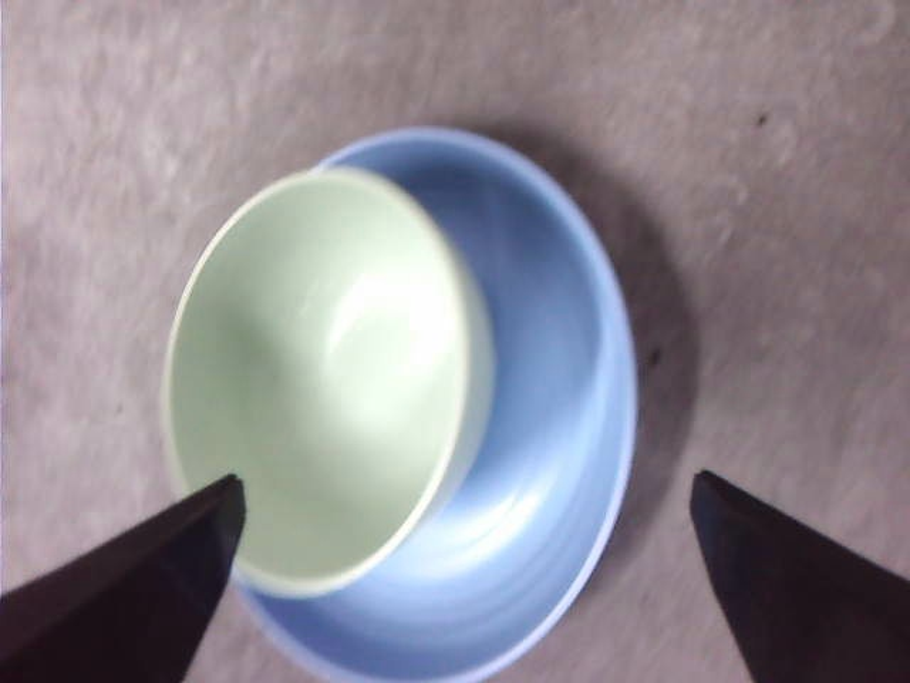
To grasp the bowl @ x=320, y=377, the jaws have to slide left.
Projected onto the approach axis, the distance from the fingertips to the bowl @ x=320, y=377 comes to fifteen centimetres.
